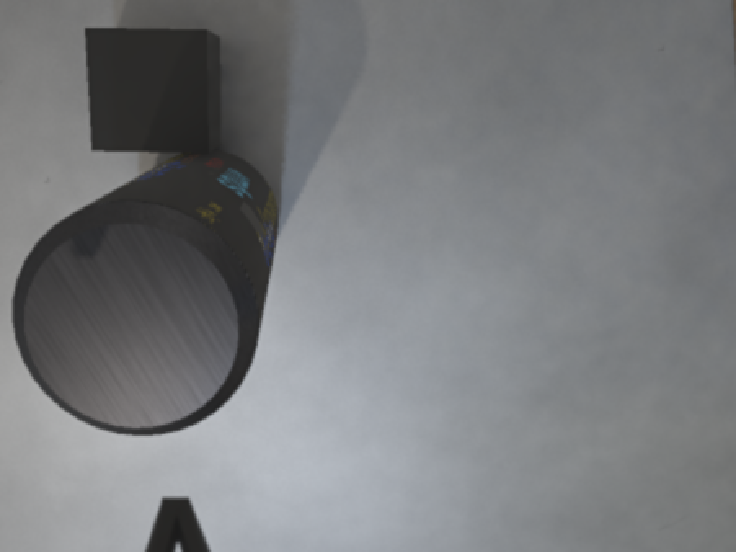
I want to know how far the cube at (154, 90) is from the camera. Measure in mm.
235
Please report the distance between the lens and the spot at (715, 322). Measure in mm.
311
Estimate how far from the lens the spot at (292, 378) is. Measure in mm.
303
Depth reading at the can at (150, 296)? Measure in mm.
153
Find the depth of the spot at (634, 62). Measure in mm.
283
